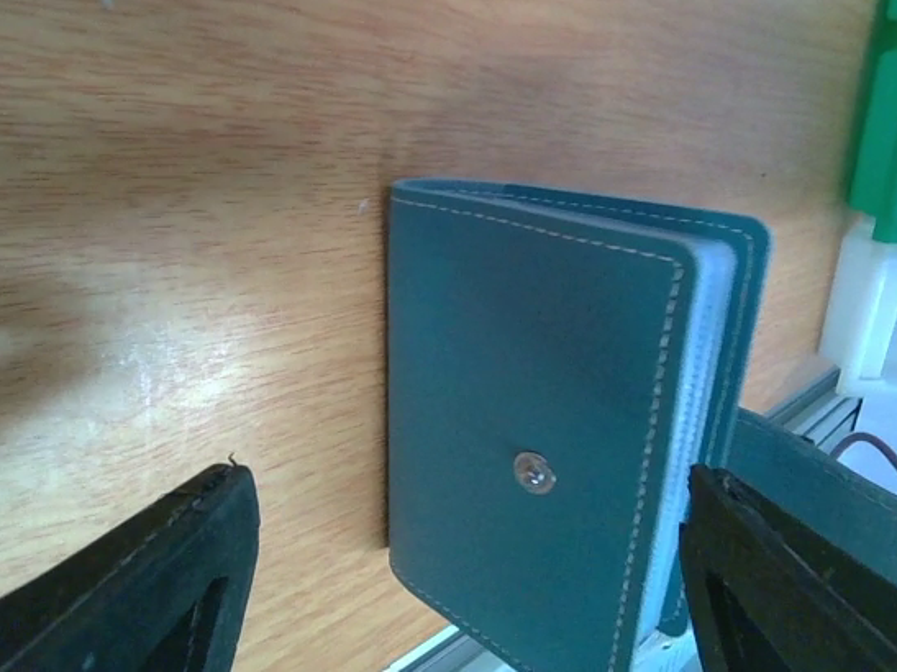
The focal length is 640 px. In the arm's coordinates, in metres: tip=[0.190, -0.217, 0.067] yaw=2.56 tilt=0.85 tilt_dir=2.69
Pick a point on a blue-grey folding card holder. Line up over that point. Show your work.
Blue-grey folding card holder: pixel (573, 328)
Where the gripper would land: (260, 370)
Offset right in the image ≈ 0.034 m
Offset up in the image ≈ 0.014 m
Image right, in the arm's axes = (cos(yaw), sin(yaw)) = (cos(2.56), sin(2.56)) = (-0.836, 0.549)
Image up, in the arm's axes = (-sin(yaw), cos(yaw)) = (-0.549, -0.836)
Move = offset right * image right + offset up * image up = 0.034 * (-0.836, 0.549) + 0.014 * (-0.549, -0.836) = (-0.036, 0.007) m
Goal = tip + move = (0.190, -0.217) + (-0.036, 0.007) = (0.154, -0.210) m
Length of the move = sqrt((-0.036)^2 + 0.007^2) = 0.037 m
Lined up already (within 0.02 m)? 0.037 >= 0.02, so no
